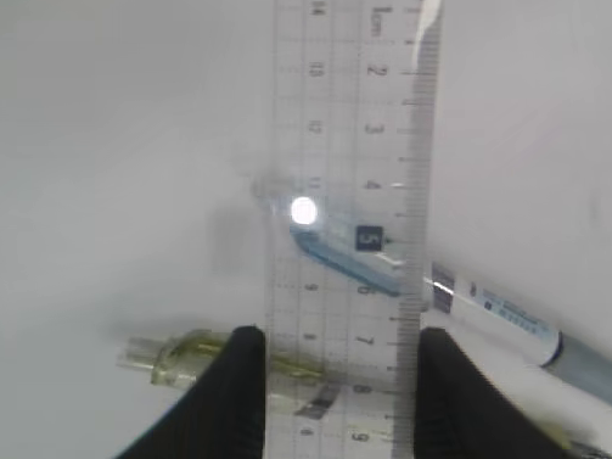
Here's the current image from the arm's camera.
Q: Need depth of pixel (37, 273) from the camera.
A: 178 millimetres.
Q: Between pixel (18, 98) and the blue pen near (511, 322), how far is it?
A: 147 millimetres.
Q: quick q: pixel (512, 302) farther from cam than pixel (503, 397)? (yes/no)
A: Yes.
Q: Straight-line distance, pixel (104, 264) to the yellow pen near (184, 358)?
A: 36 millimetres.
